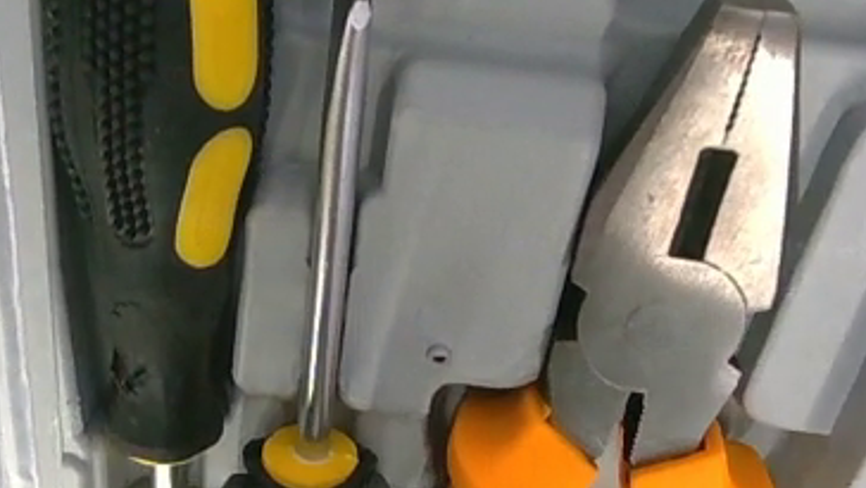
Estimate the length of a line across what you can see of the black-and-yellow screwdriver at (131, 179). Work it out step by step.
Real size ≈ 2.1 cm
Edges: (58, 179), (248, 179)
Size in the image = 248 - 58 = 190 px
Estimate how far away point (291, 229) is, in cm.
10.9
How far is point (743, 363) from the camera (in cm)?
11.9
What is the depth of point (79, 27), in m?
0.090
